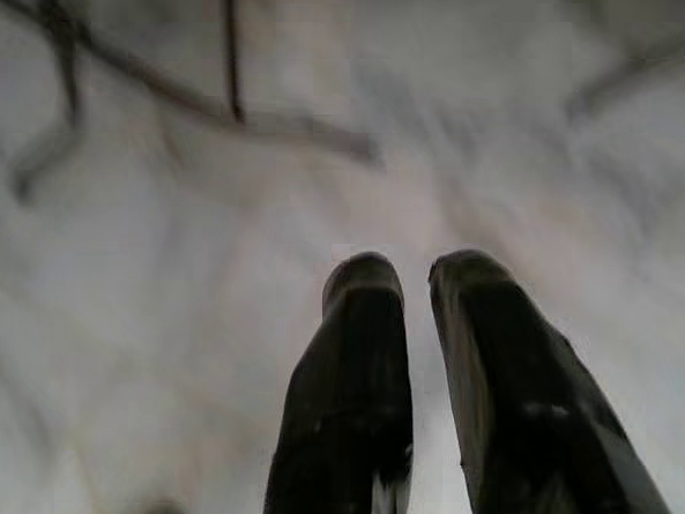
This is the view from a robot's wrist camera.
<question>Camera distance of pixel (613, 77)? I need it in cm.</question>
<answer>78.5</answer>
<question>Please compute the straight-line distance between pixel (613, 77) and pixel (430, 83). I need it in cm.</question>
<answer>31.8</answer>
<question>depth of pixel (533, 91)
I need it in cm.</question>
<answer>79.2</answer>
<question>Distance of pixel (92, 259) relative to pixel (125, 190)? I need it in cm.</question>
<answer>13.4</answer>
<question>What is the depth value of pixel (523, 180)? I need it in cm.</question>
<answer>76.2</answer>
